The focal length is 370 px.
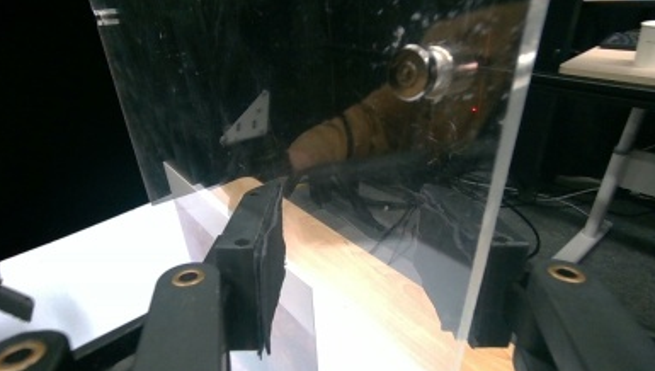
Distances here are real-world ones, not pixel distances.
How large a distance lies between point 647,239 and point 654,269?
183 millimetres

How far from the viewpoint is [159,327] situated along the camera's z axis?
5.7cm

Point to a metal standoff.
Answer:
(421,68)

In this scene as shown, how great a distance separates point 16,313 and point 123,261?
160mm

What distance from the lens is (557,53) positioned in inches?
50.59

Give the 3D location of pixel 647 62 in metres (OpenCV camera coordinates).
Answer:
(0.732, -0.282, 0.856)

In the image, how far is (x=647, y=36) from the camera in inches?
32.93

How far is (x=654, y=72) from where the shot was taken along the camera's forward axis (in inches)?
32.60

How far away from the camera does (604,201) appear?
1.336m

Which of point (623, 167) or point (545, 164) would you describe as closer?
point (623, 167)

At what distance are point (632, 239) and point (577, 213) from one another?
20.9cm

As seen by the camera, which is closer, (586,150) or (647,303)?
(647,303)

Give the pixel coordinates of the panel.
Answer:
(327, 111)

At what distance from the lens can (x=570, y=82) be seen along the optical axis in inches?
31.46

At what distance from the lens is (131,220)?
0.584 metres

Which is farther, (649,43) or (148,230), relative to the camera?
(649,43)

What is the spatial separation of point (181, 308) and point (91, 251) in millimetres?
567

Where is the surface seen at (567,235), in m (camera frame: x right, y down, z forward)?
(0.956, 0.200, 1.482)

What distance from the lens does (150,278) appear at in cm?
47.2
